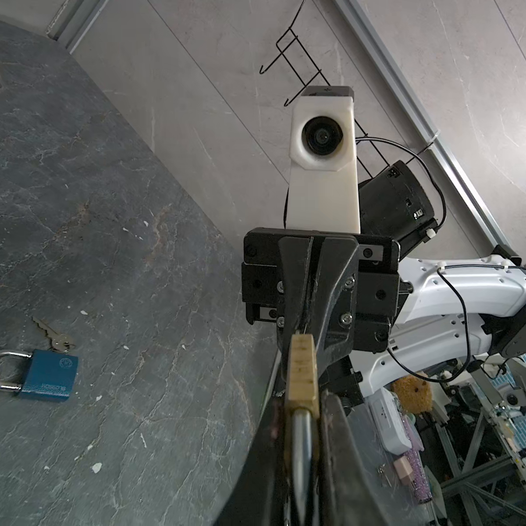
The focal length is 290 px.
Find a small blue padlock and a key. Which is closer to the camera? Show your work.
Small blue padlock: at (51, 373), depth ≈ 25.5 cm
Key: at (60, 340), depth ≈ 28.6 cm
Compare the depths: 25.5 < 28.6
Closer: small blue padlock
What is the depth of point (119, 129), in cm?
57.3
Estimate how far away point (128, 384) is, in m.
0.314
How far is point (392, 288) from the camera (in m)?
0.186
